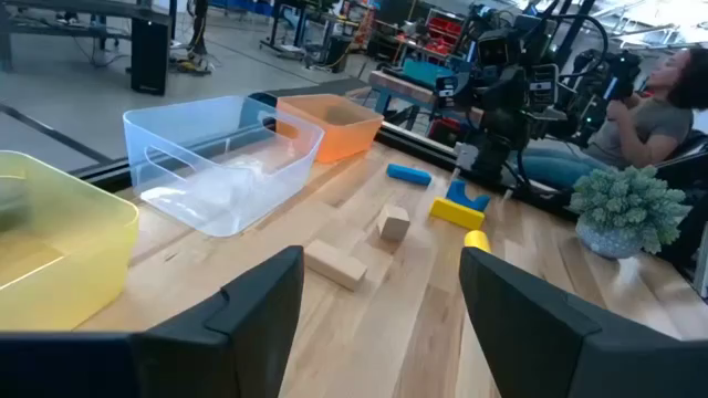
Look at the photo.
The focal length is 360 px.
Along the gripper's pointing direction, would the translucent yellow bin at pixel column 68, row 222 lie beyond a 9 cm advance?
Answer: Yes
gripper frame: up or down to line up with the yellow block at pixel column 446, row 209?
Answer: To aim directly at the yellow block at pixel column 446, row 209, the end effector must shift, in its own frame, down.
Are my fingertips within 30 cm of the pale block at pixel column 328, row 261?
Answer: Yes
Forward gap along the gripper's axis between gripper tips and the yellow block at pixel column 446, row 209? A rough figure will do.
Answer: Close to 39 cm.
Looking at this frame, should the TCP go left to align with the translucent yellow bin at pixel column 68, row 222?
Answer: Yes
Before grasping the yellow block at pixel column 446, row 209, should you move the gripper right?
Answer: Yes
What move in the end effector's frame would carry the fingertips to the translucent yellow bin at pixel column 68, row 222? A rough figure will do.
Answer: It's 23 cm left, 5 cm down and 15 cm forward.
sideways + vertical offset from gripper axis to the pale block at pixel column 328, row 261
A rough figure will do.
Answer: In gripper coordinates, pointing the fingers straight at the pale block at pixel column 328, row 261 calls for a shift of 4 cm left and 11 cm down.
